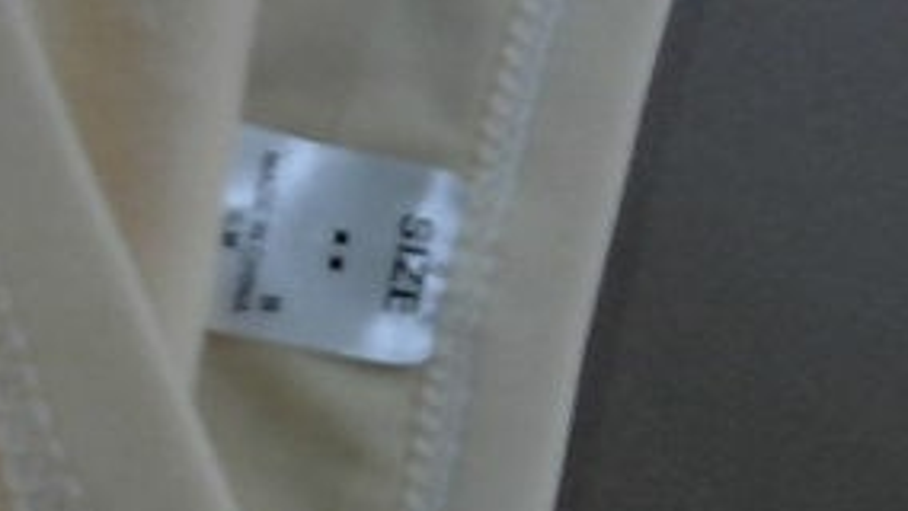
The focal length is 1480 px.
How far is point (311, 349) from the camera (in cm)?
14.7
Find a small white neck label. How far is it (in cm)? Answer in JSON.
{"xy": [340, 234], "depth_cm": 14.7}
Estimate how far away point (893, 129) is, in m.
0.161
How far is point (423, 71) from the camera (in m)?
0.149
